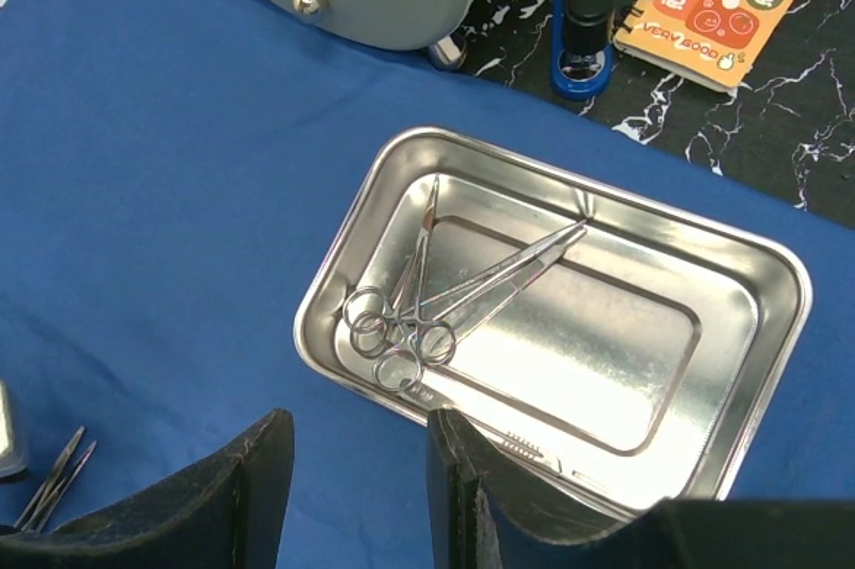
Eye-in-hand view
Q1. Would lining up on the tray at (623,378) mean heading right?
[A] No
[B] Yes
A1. [B] Yes

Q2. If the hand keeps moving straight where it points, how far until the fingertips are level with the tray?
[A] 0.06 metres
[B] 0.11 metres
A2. [B] 0.11 metres

